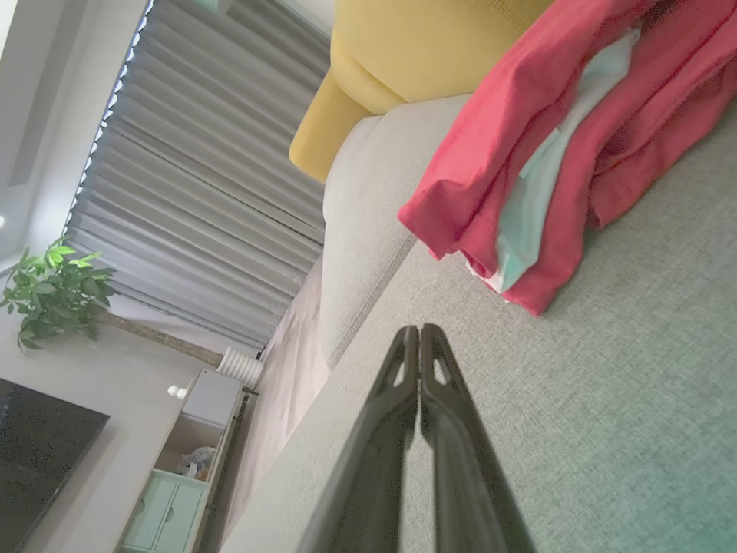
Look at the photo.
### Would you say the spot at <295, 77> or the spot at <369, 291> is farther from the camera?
the spot at <295, 77>

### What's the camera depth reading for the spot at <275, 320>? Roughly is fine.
410 cm

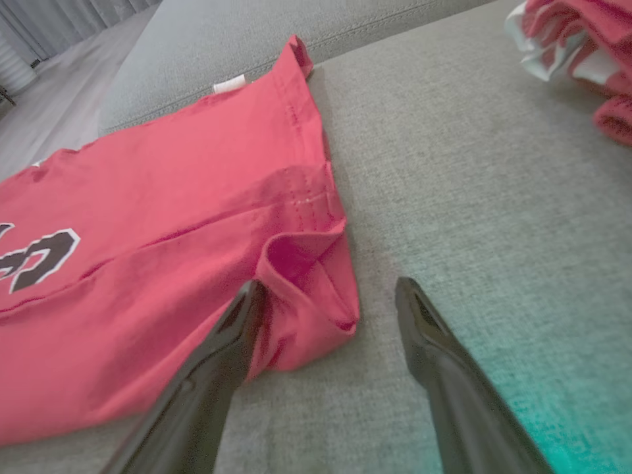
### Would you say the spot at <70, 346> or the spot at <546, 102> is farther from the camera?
the spot at <546, 102>

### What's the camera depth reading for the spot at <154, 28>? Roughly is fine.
54 cm

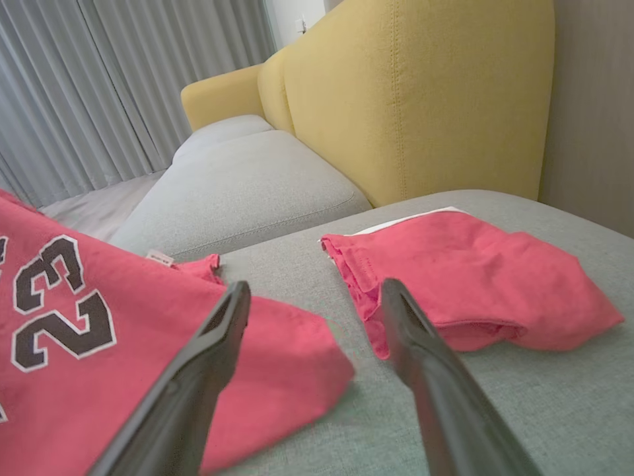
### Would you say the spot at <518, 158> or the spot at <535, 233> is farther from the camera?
the spot at <518, 158>

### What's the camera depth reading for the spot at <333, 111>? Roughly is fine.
81 cm

